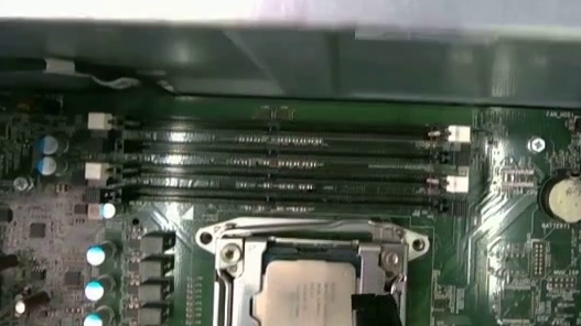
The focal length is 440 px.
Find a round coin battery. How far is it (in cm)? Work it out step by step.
Pixel: (568, 198)
Edge pixels: (567, 176), (567, 223)
Apparent span = 223 − 176 = 47 px
True span ≈ 2.0 cm
Depth = focal length × true span / apparent span = 440 × 2.0 / 47 = 18.7 cm
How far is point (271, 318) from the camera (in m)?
0.186
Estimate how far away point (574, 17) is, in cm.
4.6
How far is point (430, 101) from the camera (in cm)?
19.4
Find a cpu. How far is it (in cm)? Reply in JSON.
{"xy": [308, 295], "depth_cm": 18.6}
